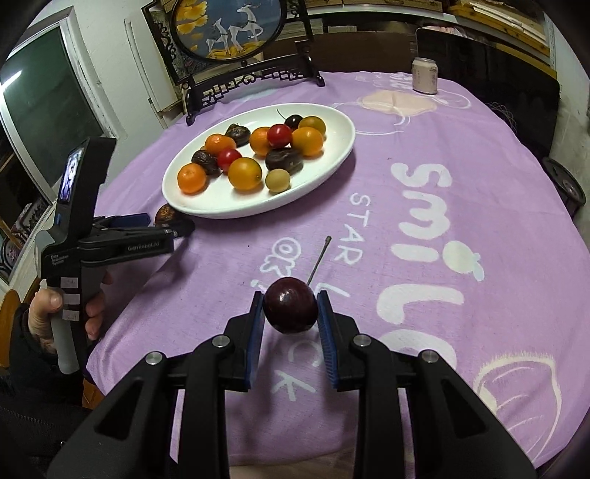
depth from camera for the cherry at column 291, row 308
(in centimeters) about 10.5 centimeters
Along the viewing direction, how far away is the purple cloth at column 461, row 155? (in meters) about 0.226 meters
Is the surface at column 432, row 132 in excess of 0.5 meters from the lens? no
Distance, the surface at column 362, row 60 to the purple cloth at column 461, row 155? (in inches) about 41.5 inches
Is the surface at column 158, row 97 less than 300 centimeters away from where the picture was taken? yes
